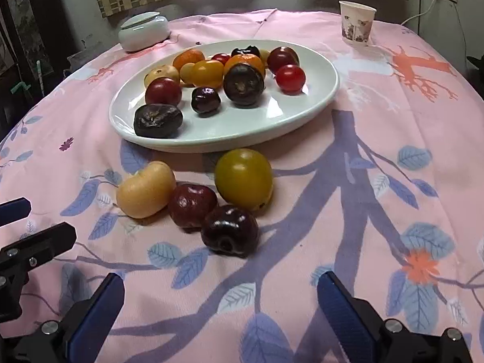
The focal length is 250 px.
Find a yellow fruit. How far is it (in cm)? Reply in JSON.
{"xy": [148, 189], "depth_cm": 15.8}
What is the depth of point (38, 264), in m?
0.106
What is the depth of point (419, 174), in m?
0.154
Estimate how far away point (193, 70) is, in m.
0.252
